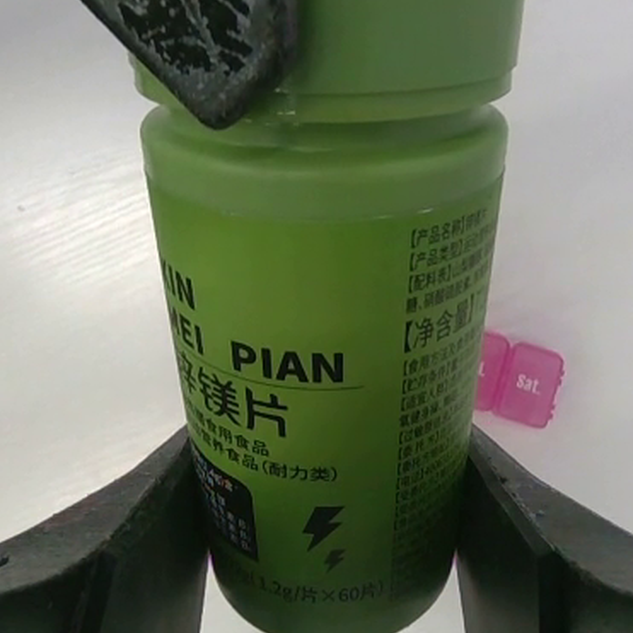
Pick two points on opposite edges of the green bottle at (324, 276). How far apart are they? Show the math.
Actual size ≈ 4.3 cm
Endpoints: (161, 258), (485, 295)
Size in pixels = √((485 − 161)² + (295 − 258)²) = 326 px
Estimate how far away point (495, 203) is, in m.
0.087
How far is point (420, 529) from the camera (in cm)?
10.7
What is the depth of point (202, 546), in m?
0.120
